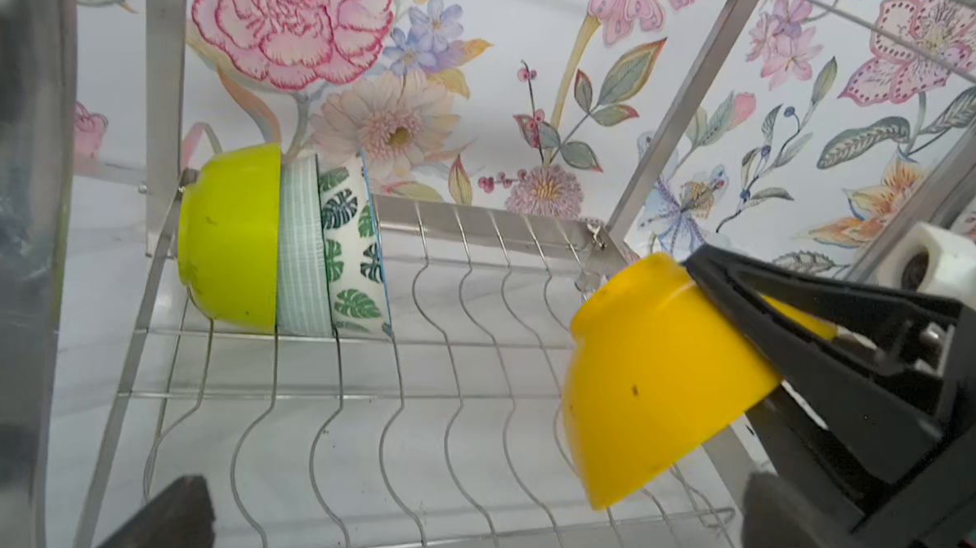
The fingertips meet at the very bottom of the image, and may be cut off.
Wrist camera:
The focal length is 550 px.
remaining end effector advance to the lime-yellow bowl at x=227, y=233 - 0.199 meters.
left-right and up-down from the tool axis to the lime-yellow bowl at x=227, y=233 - Left 0.132 meters / down 0.061 meters.
